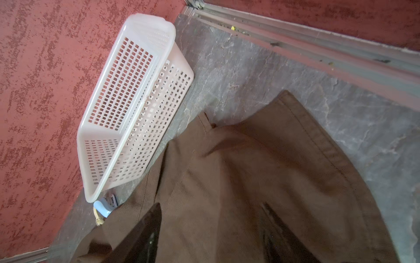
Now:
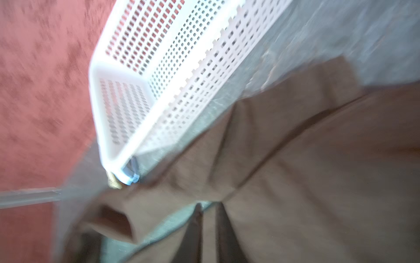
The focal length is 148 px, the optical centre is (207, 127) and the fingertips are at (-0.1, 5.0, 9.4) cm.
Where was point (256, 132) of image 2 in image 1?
[181, 158]
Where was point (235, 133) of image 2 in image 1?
[169, 161]
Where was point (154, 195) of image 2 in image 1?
[120, 213]
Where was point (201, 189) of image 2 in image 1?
[151, 202]
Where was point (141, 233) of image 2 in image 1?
[114, 247]
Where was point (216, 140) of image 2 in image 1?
[158, 167]
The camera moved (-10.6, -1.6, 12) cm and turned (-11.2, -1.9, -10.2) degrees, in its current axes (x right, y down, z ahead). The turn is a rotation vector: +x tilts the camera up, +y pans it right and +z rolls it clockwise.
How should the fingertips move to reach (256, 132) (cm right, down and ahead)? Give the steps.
Same point in image 1: (181, 158)
Lens distortion: small
With the camera's turn undone = (181, 158) rotated by (11.2, 1.9, 10.2) degrees = (184, 124)
Shift in x = 184 − 256 = -72 px
Pixels from centre = 184 − 207 = -23 px
Depth = (focal length × move right − pixels from centre × move ahead) ÷ shift = (148 × (-10.6) − (-23) × 12) ÷ (-72) = (-1568.8 − (-276)) ÷ (-72) = -1292.8 ÷ (-72) = 18.0 cm
Right of the camera = (x − centre x) × depth ÷ focal length = (256 − 207) × 18.0 ÷ 148 = 6.0 cm
Down from the camera = (y − centre y) × depth ÷ focal length = (132 − 127) × 18.0 ÷ 148 = 0.6 cm
Offset = (right, down, depth) − fingertips = (6.0, 0.6, 18.0) − (-0.1, 5.0, 9.4) = (6.1, -4.4, 8.6) cm
Between the fingers? no
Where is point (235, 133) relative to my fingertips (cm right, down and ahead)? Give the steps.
Same point in image 1: (169, 161)
Lens distortion: small
With the camera's turn undone = (169, 161) rotated by (11.2, 1.9, 10.2) degrees = (172, 125)
Shift in x = 172 − 235 = -63 px
Pixels from centre = 172 − 207 = -35 px
Depth = (focal length × move right − pixels from centre × move ahead) ÷ shift = (148 × (-10.6) − (-35) × 12) ÷ (-63) = (-1568.8 − (-420)) ÷ (-63) = -1148.8 ÷ (-63) = 18.2 cm
Right of the camera = (x − centre x) × depth ÷ focal length = (235 − 207) × 18.2 ÷ 148 = 3.4 cm
Down from the camera = (y − centre y) × depth ÷ focal length = (133 − 127) × 18.2 ÷ 148 = 0.7 cm
Offset = (right, down, depth) − fingertips = (3.4, 0.7, 18.2) − (-0.1, 5.0, 9.4) = (3.5, -4.3, 8.8) cm
Between the fingers? no
